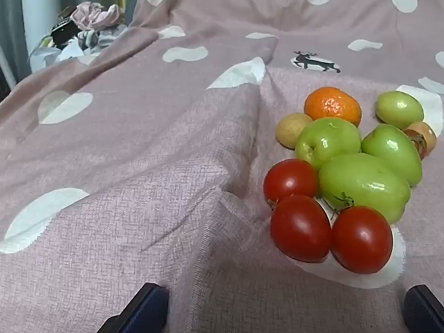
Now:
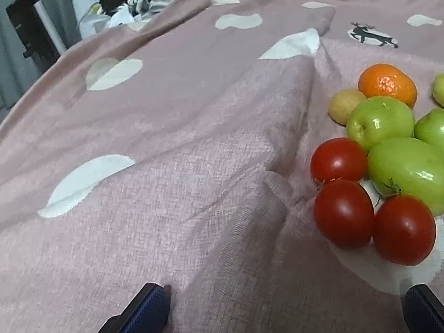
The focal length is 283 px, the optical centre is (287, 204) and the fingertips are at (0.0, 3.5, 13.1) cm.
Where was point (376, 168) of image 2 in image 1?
[327, 184]
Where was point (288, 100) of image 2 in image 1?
[238, 125]
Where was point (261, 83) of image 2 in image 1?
[210, 111]
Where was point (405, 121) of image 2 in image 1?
[352, 139]
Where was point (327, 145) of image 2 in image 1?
[278, 166]
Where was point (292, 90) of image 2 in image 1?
[241, 116]
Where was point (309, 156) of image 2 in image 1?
[261, 179]
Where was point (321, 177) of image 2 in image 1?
[274, 197]
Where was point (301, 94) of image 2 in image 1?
[250, 120]
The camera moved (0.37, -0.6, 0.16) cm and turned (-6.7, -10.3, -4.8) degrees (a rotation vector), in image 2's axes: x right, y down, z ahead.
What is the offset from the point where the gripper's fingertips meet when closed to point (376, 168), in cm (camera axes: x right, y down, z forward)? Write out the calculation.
Match in image 1: (327, 184)
Lens distortion: too large to triangulate
Estimated depth ≈ 13.3 cm
Right of the camera ≈ 4.4 cm
Down from the camera ≈ -1.8 cm
Offset = (right, down, depth) − fingertips = (4.4, -1.8, 13.3) − (0.0, 3.5, 13.1) = (4.4, -5.3, 0.2) cm
If I closed now, would that point be between the fingertips? no
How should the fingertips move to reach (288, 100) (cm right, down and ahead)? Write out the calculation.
Match in image 1: (238, 125)
Lens distortion: too large to triangulate
Estimated depth ≈ 15.0 cm
Right of the camera ≈ 0.1 cm
Down from the camera ≈ -5.8 cm
Offset = (right, down, depth) − fingertips = (0.1, -5.8, 15.0) − (0.0, 3.5, 13.1) = (0.1, -9.3, 1.9) cm
If I closed now, would that point be between the fingertips? no
